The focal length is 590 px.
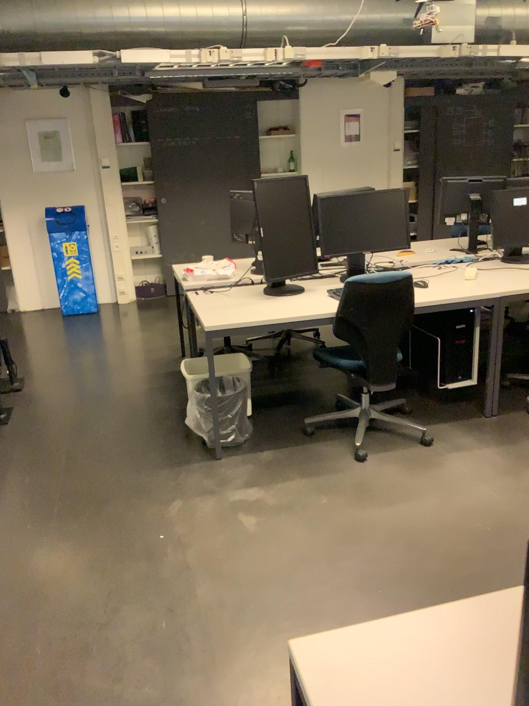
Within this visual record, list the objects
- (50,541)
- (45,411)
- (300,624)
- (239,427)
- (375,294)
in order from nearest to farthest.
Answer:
(300,624), (50,541), (375,294), (239,427), (45,411)

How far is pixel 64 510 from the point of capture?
2686mm

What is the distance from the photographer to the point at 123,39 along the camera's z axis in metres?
4.39

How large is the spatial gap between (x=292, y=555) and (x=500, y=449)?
1.35 meters

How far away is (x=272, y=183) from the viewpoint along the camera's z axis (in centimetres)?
325

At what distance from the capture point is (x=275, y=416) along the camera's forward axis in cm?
354

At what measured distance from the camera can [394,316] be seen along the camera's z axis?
2921 mm

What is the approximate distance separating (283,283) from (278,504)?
138cm

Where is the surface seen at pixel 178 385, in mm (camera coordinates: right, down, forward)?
(-595, 227, 4088)

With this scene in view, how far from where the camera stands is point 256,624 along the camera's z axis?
198cm

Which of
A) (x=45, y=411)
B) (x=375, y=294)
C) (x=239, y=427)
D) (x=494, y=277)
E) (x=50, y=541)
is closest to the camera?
(x=50, y=541)

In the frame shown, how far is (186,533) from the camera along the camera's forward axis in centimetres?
249

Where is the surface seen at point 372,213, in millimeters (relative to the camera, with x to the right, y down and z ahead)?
(642, -828, 3508)

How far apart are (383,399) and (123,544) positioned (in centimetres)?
186

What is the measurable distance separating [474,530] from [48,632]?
65.1 inches

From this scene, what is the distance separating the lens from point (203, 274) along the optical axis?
12.6ft

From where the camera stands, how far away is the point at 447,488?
8.90ft

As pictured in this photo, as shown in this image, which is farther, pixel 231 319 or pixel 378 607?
pixel 231 319

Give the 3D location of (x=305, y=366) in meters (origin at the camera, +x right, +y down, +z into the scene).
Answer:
(0.30, 0.10, 4.29)

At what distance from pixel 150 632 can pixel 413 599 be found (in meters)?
0.90

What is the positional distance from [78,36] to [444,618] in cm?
455

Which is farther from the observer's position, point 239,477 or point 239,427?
point 239,427
